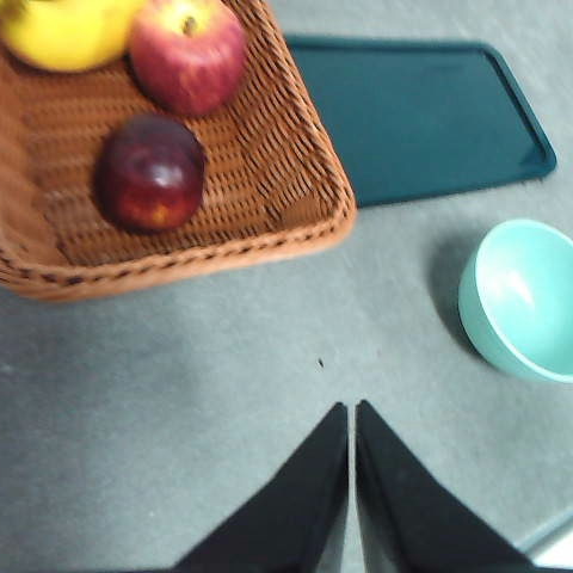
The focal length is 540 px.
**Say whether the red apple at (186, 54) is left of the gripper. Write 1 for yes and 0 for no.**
1

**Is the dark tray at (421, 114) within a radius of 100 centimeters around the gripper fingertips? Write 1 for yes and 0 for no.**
1

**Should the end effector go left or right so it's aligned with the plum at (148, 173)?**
left

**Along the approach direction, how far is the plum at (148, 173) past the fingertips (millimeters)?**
179

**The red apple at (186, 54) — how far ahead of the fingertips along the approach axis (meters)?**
0.237

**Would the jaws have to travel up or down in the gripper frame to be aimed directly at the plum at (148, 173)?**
up

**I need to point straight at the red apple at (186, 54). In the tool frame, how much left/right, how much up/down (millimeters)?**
97 left / 87 up

